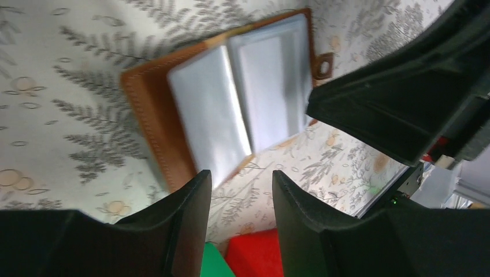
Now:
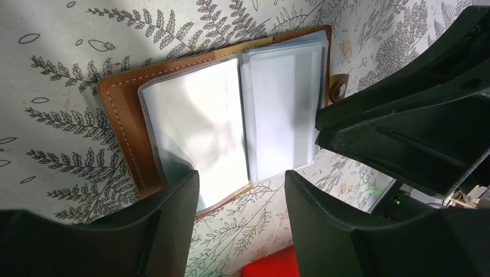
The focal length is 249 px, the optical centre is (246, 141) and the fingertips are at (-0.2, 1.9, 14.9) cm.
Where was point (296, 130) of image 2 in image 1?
[287, 101]
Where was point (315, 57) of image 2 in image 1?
[296, 38]
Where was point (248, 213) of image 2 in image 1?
[236, 186]
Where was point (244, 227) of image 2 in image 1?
[232, 198]
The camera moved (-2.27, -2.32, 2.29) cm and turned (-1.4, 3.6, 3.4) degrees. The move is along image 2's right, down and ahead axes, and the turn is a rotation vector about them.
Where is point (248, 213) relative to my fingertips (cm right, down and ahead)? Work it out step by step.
Same point in image 1: (236, 186)
Lens distortion: small
Corrected for the turn = (236, 186) rotated by (1.4, -3.6, -3.4) degrees = (223, 181)
Parallax in y = 181 - 213 = -32 px
Pixels from centre = 181 - 141 = 40 px
Depth = (focal length · move down - pixels from centre · move ahead) / parallax = (249 · (-2.32) - 40 · 2.29) / (-32) = (-577.68 - 91.6) / (-32) = -669.28 / (-32) = 20.9 cm
Right of the camera = (x - centre x) · depth / focal length = (248 - 246) · 20.9 / 249 = 0.2 cm
Down from the camera = (y - centre y) · depth / focal length = (213 - 141) · 20.9 / 249 = 6.0 cm
From the fingertips = (right, down, depth) - fingertips = (0.2, 6.0, 20.9) - (-0.2, 1.9, 14.9) = (0.4, 4.1, 6.0) cm
Would closing now pinch that exact spot? no
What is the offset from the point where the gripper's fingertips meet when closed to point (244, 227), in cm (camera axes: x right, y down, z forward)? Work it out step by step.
Same point in image 1: (232, 198)
Lens distortion: small
Corrected for the turn = (232, 198) rotated by (1.4, -3.6, -3.4) degrees = (220, 193)
Parallax in y = 193 - 227 = -34 px
Pixels from centre = 193 - 141 = 52 px
Depth = (focal length · move down - pixels from centre · move ahead) / parallax = (249 · (-2.32) - 52 · 2.29) / (-34) = (-577.68 - 119.08) / (-34) = -696.76 / (-34) = 20.5 cm
Right of the camera = (x - centre x) · depth / focal length = (244 - 246) · 20.5 / 249 = -0.2 cm
Down from the camera = (y - centre y) · depth / focal length = (227 - 141) · 20.5 / 249 = 7.1 cm
From the fingertips = (right, down, depth) - fingertips = (-0.2, 7.1, 20.5) - (-0.2, 1.9, 14.9) = (0.0, 5.2, 5.6) cm
Would closing now pinch that exact spot? no
